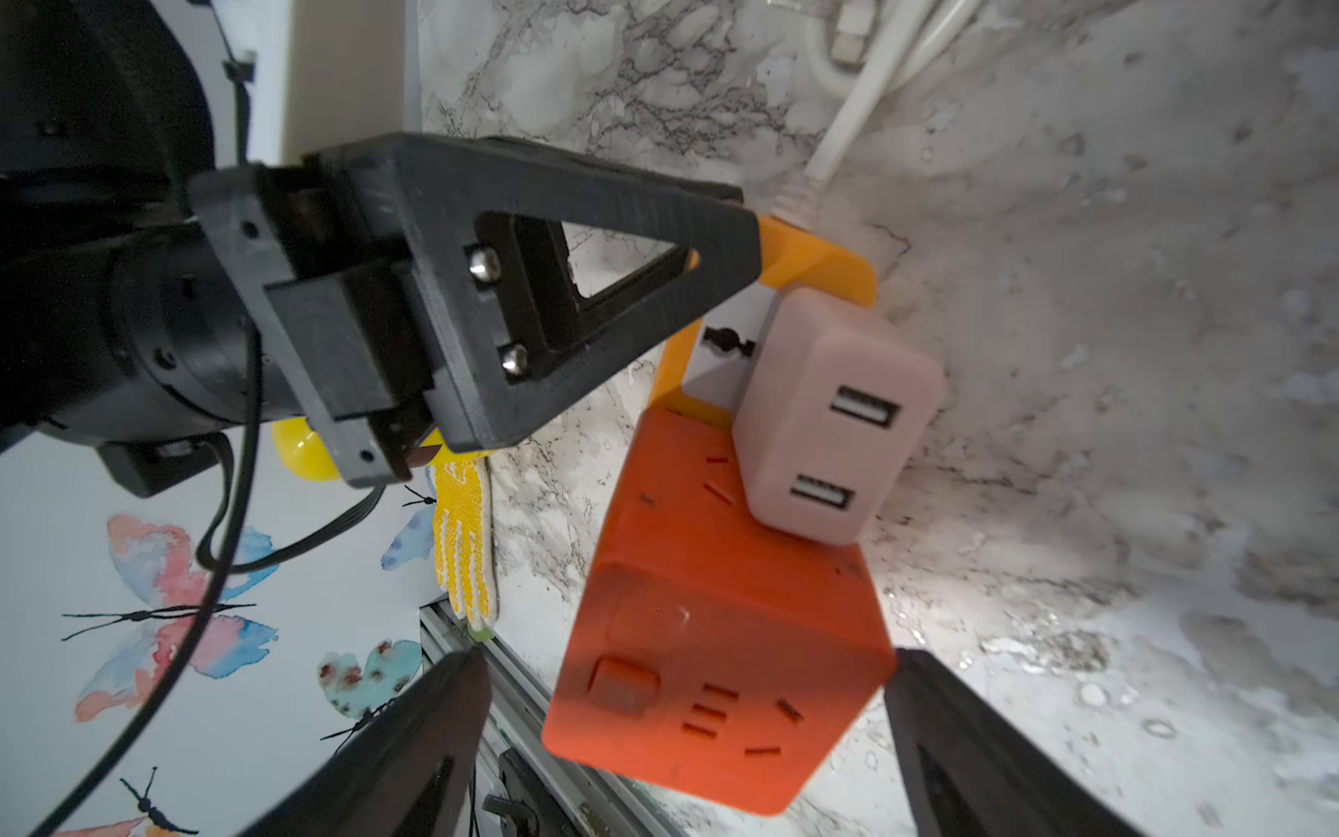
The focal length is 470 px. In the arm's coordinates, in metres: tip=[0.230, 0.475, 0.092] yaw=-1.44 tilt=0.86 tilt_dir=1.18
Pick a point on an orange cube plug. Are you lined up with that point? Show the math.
Orange cube plug: at (716, 636)
Going straight down, the gripper lands at: (676, 682)
Gap right in the picture ≈ 0.012 m
Gap up in the picture ≈ 0.015 m
Picture right, in the arm's axes = (cos(yaw), sin(yaw)) = (cos(-1.44), sin(-1.44)) = (0.130, -0.991)
Picture up, in the arm's axes = (-sin(yaw), cos(yaw)) = (0.991, 0.130)
Move = gap right × picture right + gap up × picture up = 0.012 × (0.130, -0.991) + 0.015 × (0.991, 0.130) = (0.016, -0.010) m
Target = tip + move = (0.230, 0.475) + (0.016, -0.010) = (0.246, 0.465) m
Distance to move = √(0.016² + (-0.010)²) = 0.019 m
Lined up (within 0.02 m)? 0.019 < 0.02, so yes
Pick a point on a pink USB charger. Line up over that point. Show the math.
Pink USB charger: at (832, 420)
Going straight down, the gripper lands at: (676, 682)
Gap right in the picture ≈ 0.024 m
Gap up in the picture ≈ 0.050 m
Picture right, in the arm's axes = (cos(yaw), sin(yaw)) = (cos(-1.44), sin(-1.44)) = (0.130, -0.991)
Picture up, in the arm's axes = (-sin(yaw), cos(yaw)) = (0.991, 0.130)
Move = gap right × picture right + gap up × picture up = 0.024 × (0.130, -0.991) + 0.050 × (0.991, 0.130) = (0.053, -0.017) m
Target = tip + move = (0.230, 0.475) + (0.053, -0.017) = (0.283, 0.458) m
Distance to move = √(0.053² + (-0.017)²) = 0.056 m
Lined up before moving (within 0.02 m)? 0.056 ≥ 0.02, so no
